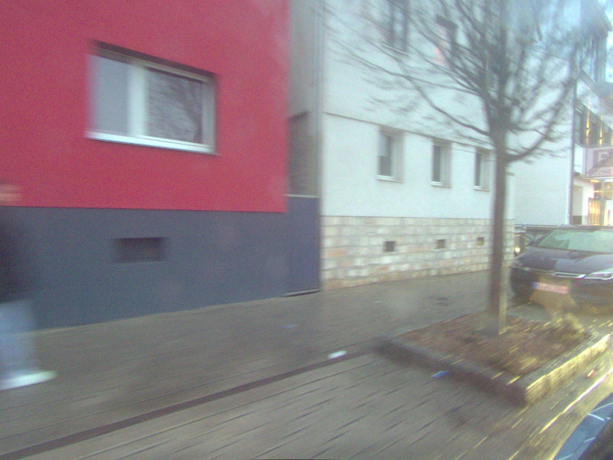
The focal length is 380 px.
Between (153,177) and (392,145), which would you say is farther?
(392,145)

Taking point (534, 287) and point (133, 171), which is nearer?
point (133, 171)

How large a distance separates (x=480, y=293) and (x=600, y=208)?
12.9 meters

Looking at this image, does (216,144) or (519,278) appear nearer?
(216,144)

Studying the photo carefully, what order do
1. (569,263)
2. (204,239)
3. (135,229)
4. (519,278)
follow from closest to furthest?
1. (135,229)
2. (204,239)
3. (569,263)
4. (519,278)

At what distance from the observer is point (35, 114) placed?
4.28 m

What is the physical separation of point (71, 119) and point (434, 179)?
27.0ft

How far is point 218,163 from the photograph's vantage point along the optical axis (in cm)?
584

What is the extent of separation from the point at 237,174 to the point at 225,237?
0.99 meters

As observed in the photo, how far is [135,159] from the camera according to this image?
505cm

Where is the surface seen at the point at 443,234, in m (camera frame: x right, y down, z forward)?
(3.50, 0.11, 9.84)

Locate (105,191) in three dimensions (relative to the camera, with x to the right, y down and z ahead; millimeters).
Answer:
(-2593, -479, 4825)

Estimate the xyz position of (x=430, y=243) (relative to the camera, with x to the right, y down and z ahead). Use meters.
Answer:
(3.04, 0.32, 9.51)

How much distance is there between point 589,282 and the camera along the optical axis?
6393 millimetres

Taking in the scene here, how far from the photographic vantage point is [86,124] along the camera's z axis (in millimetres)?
4633

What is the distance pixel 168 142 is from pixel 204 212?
44.2 inches

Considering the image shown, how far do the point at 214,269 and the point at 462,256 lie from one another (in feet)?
23.6

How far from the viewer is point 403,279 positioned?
891cm

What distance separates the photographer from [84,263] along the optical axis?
469 centimetres

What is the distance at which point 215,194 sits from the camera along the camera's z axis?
585 cm

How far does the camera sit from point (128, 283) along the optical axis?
16.6ft

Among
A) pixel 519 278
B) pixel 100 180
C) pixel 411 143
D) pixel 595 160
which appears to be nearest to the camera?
pixel 100 180

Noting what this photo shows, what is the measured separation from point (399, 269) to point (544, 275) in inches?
114
